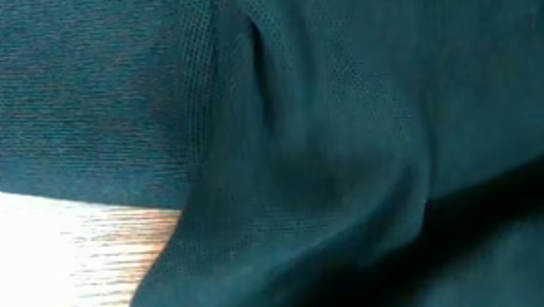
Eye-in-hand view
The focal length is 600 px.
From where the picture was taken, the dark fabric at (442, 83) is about 15 centimetres away.
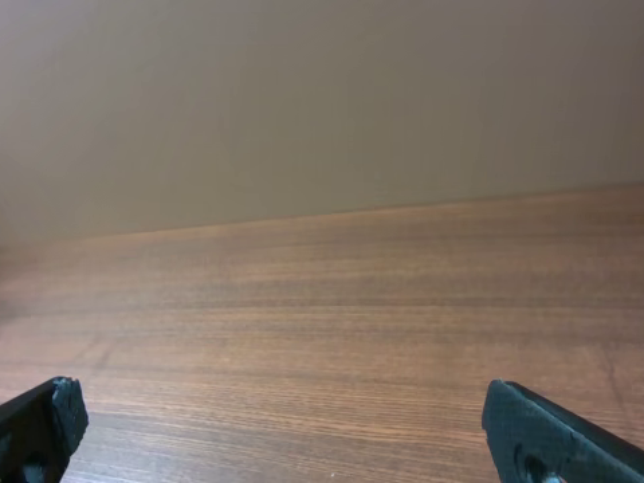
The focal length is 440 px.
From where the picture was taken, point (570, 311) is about 37 centimetres away.
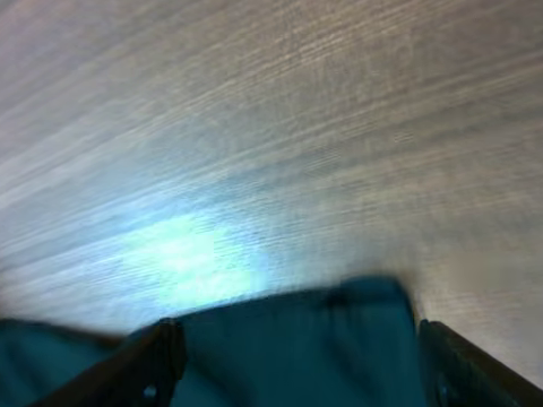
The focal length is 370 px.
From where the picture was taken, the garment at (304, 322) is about 18 centimetres away.
